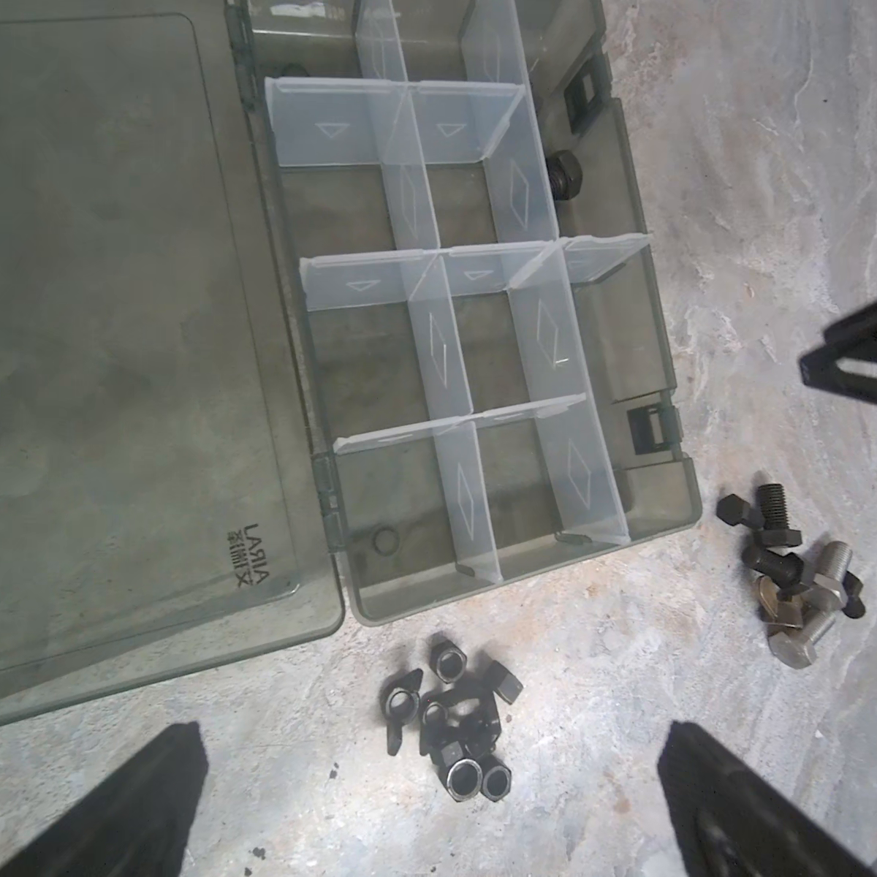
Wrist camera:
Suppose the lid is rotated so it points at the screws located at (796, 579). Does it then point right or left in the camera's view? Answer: Right.
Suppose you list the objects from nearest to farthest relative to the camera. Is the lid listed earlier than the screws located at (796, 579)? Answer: Yes.
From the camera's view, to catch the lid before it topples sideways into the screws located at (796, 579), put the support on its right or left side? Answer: Right.
